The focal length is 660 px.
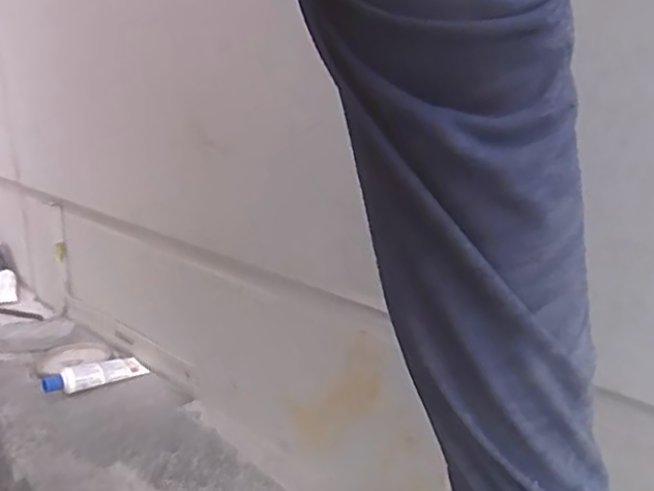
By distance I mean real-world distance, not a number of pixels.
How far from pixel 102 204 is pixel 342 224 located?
1.290 feet

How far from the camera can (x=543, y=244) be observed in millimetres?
232

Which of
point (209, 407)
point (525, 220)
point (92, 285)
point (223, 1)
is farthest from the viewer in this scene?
point (92, 285)

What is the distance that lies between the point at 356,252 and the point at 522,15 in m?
0.325

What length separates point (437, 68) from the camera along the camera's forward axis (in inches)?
8.30

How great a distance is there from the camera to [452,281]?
242 millimetres

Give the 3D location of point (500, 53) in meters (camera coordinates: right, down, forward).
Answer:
(0.056, -0.062, 0.209)

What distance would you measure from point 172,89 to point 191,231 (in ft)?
0.451

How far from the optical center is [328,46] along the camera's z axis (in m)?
0.223

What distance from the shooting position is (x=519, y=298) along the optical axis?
23.9 cm

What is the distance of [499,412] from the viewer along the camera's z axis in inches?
10.10

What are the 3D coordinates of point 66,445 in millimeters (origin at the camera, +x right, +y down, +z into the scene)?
(-258, 199, 674)

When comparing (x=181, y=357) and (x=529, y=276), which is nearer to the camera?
(x=529, y=276)

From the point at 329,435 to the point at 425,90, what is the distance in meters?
0.425

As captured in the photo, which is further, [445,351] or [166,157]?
[166,157]

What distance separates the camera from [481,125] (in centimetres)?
21.9

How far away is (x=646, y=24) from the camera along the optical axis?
1.008 feet

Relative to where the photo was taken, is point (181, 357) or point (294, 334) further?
point (181, 357)

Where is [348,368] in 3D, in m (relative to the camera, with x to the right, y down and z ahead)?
(0.018, 0.101, 0.546)

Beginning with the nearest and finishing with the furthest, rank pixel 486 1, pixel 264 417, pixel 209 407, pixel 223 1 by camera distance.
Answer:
pixel 486 1
pixel 223 1
pixel 264 417
pixel 209 407

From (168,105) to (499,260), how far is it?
0.476 m

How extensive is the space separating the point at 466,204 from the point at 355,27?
0.070 metres

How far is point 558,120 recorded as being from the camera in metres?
0.225
